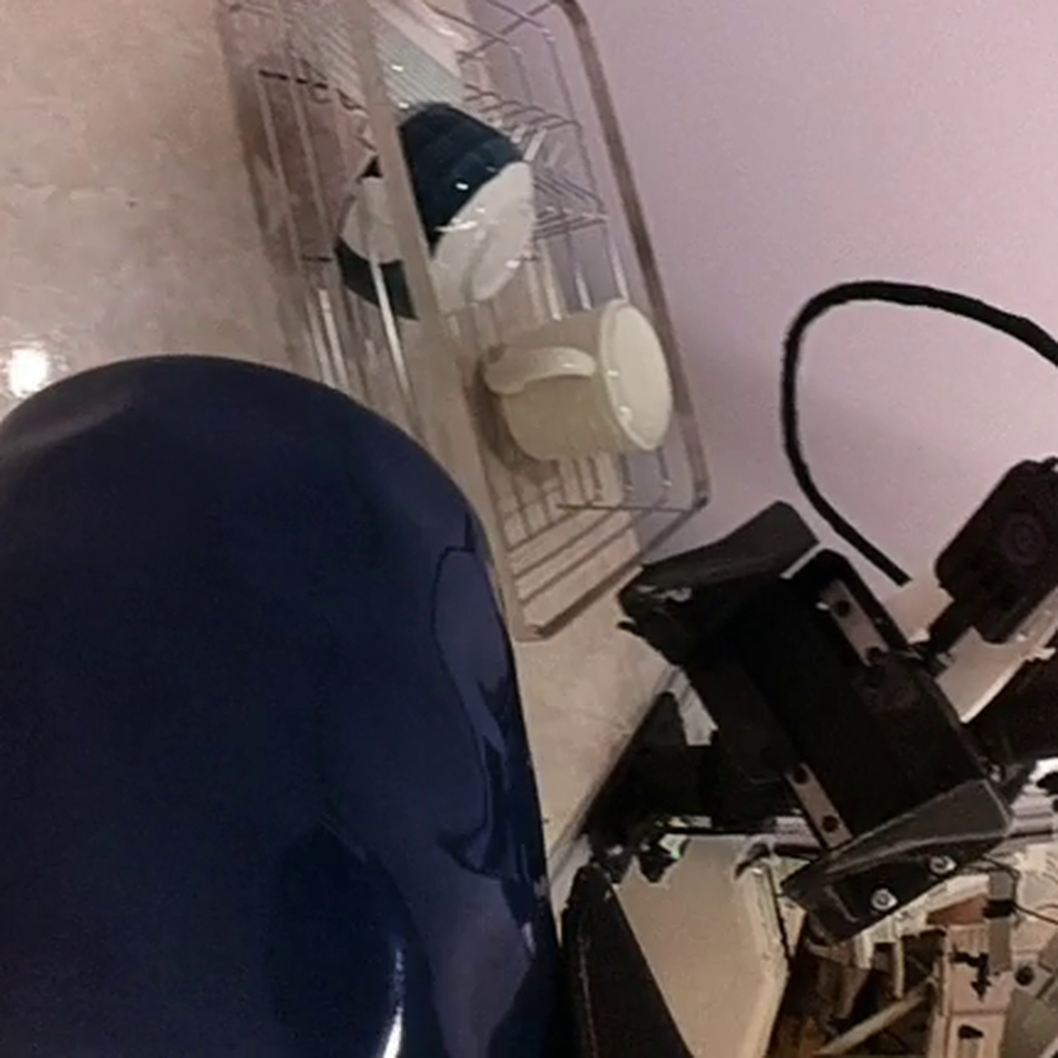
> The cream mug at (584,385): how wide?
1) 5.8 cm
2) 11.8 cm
2
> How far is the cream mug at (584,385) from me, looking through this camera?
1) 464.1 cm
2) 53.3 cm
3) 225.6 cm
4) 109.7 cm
2
